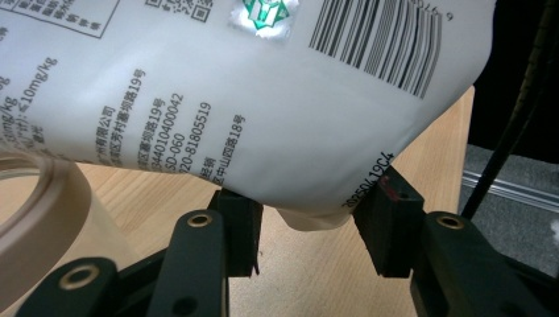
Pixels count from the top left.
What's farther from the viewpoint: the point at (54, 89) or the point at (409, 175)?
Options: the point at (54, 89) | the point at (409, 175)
the point at (409, 175)

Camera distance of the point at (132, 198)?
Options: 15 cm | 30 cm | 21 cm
21 cm

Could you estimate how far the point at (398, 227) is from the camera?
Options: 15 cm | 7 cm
7 cm

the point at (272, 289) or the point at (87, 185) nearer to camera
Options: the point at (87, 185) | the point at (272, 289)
the point at (87, 185)

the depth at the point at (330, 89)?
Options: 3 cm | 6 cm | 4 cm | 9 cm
6 cm

